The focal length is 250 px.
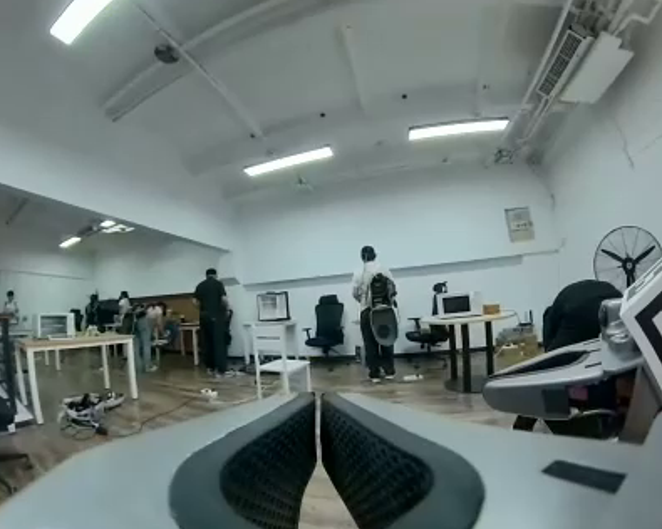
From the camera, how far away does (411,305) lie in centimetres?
393.8

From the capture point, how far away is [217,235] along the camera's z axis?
13.716 feet

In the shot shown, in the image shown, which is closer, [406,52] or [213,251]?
[406,52]

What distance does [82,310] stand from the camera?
438.2 centimetres

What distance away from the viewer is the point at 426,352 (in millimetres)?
3735

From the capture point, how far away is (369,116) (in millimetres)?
2985

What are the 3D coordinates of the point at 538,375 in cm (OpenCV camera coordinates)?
(16.3, 8.5, 15.9)

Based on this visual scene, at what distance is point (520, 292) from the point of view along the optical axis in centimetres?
353.0

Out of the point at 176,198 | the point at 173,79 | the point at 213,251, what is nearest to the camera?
the point at 173,79

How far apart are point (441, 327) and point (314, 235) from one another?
98.97 inches

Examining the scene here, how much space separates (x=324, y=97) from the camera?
9.009ft

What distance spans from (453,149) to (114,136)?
4.683 metres

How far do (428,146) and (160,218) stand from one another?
4.043 metres

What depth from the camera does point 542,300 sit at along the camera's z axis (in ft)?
11.221

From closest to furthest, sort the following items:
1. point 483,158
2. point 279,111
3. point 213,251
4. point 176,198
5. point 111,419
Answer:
point 111,419, point 279,111, point 176,198, point 483,158, point 213,251

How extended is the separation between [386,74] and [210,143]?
99.69 inches

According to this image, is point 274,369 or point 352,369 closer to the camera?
point 274,369

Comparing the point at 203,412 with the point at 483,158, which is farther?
the point at 483,158

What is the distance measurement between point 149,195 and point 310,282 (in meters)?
2.878

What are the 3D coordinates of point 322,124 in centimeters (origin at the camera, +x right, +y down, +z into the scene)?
(-9.2, -187.8, 315.3)

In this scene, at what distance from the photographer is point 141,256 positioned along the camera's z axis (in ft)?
17.486

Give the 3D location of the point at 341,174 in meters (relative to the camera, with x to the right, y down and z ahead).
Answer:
(0.177, -1.484, 4.067)

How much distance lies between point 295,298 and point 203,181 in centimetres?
262.4
